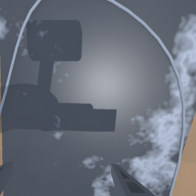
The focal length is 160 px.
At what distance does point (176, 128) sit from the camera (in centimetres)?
20.4

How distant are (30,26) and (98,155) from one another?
0.563 feet

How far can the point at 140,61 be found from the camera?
18.5 centimetres

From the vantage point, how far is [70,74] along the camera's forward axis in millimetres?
180

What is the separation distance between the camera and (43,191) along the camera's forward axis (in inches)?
8.09

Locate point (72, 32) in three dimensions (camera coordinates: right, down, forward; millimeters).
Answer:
(-29, -70, 172)

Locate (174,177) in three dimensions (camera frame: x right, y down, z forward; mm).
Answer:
(98, 104, 215)

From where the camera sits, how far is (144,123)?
0.199 meters

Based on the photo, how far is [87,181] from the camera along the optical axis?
0.683 feet

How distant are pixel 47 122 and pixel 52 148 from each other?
0.036 metres

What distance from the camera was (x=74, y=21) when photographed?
17.0cm

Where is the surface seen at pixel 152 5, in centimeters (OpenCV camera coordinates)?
(5.3, -9.2, 17.6)

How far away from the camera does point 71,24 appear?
0.560 feet

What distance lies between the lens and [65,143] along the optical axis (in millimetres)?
195
